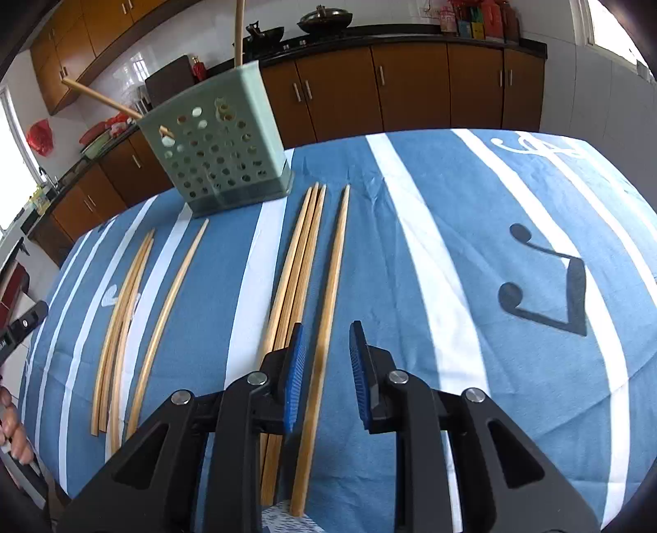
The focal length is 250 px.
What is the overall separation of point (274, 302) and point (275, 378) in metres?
0.10

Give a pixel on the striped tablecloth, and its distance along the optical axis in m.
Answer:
(472, 246), 0.169 m

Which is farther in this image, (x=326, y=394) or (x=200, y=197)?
(x=200, y=197)

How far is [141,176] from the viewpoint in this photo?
4.273ft

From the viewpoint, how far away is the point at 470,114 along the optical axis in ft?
3.63

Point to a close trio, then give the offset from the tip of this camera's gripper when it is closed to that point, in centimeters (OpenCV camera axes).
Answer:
(300, 263), offset (-2.2, -3.9, 5.9)

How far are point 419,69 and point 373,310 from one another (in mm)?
1368

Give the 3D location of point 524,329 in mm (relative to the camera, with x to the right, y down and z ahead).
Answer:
(123, 40, 121)

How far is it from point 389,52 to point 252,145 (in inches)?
47.56

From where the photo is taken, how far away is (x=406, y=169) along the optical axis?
0.820 ft

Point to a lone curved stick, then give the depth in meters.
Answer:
(171, 299), 0.194 meters

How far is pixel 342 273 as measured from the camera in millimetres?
179

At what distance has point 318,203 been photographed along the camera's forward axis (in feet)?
0.76

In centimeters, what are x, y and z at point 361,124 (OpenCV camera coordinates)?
(18.1, -77.2, 121.3)

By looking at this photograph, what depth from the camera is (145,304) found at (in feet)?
0.67

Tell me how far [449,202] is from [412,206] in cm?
3.6

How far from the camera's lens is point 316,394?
0.13m

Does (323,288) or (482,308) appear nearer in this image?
(482,308)

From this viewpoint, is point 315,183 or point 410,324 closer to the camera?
point 410,324

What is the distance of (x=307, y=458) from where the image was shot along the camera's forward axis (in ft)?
0.35
